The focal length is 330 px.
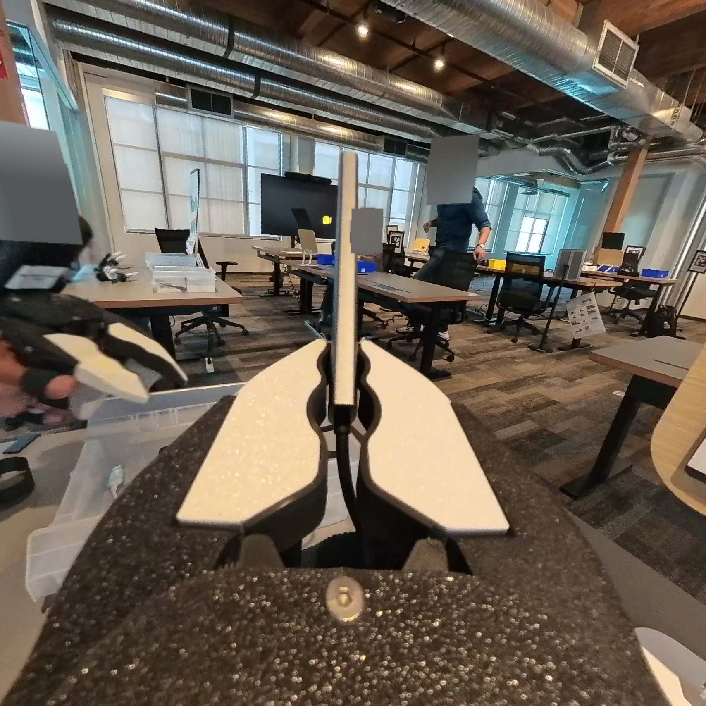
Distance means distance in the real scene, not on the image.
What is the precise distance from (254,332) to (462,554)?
3707 millimetres

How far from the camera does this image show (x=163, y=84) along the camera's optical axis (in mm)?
5032

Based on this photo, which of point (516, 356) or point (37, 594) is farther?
point (516, 356)

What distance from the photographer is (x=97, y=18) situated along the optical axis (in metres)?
3.54

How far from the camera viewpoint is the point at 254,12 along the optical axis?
3.92 metres

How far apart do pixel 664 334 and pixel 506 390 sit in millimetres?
3692

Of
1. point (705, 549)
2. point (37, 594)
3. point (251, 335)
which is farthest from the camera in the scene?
point (251, 335)

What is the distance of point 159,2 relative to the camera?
10.564 ft

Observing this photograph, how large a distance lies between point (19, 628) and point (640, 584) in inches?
22.85

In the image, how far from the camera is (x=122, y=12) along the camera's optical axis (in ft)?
10.42

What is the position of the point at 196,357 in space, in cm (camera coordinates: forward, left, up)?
(282.1, 135.0, -4.8)

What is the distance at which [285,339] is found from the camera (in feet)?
11.32

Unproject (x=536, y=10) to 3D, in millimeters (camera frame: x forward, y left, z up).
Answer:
(2752, -1423, 2653)

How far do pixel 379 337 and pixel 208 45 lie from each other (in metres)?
3.63

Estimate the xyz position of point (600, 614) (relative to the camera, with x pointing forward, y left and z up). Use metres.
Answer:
(0.053, -0.039, -0.042)

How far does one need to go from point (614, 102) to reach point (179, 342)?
527.9cm

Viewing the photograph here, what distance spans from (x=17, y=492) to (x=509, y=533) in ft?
1.77

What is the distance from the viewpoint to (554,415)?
2.38m

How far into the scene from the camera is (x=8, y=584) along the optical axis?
0.933 ft

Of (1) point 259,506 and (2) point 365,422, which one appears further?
(2) point 365,422

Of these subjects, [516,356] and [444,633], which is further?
[516,356]

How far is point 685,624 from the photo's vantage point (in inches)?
12.40

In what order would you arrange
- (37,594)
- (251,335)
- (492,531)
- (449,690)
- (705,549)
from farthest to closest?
(251,335)
(705,549)
(37,594)
(492,531)
(449,690)
